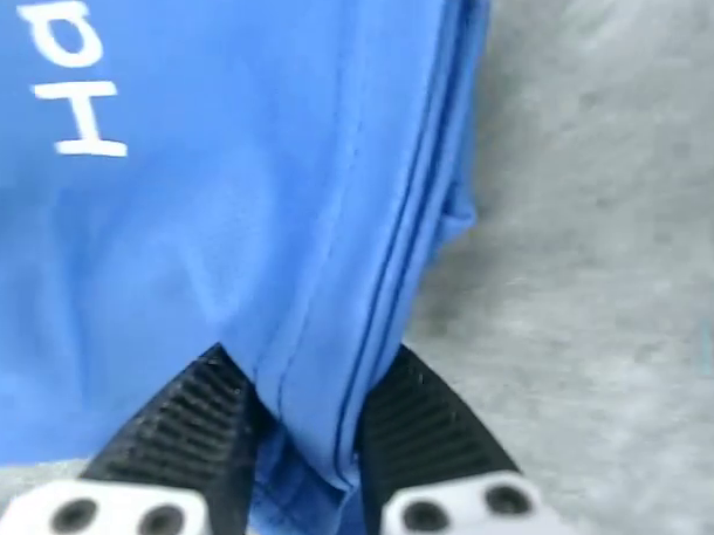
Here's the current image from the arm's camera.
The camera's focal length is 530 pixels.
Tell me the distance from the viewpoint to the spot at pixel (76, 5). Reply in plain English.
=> Measured from the camera, the spot at pixel (76, 5) is 12.2 centimeters away.
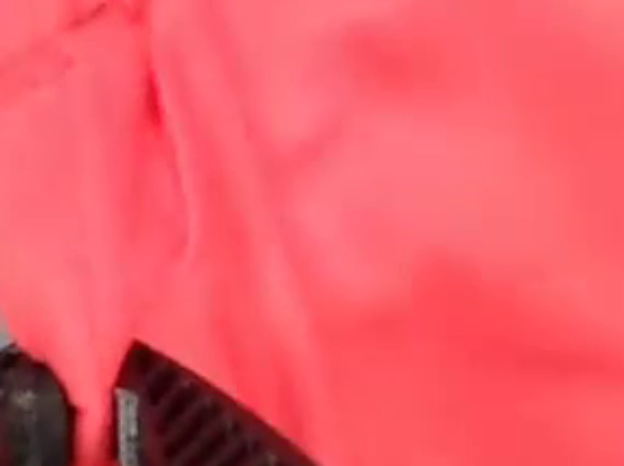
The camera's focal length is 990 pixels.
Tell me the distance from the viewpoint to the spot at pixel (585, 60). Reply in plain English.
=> Measured from the camera, the spot at pixel (585, 60) is 15.4 centimeters away.
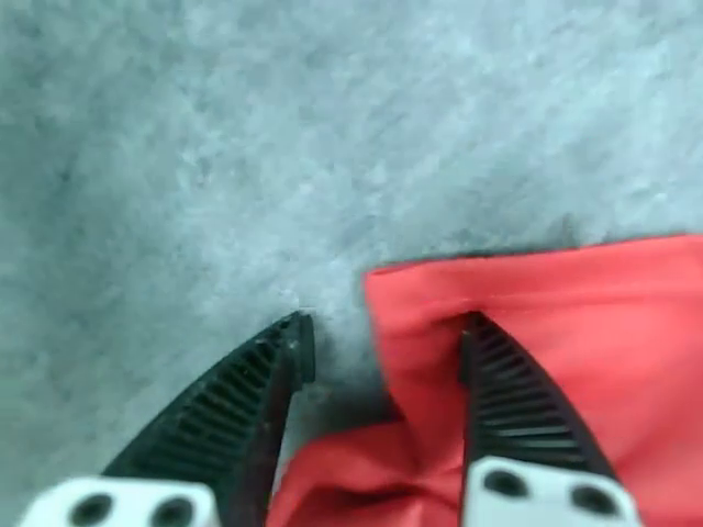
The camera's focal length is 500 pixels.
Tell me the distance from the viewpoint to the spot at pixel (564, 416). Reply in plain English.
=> Measured from the camera, the spot at pixel (564, 416) is 9.0 centimeters away.
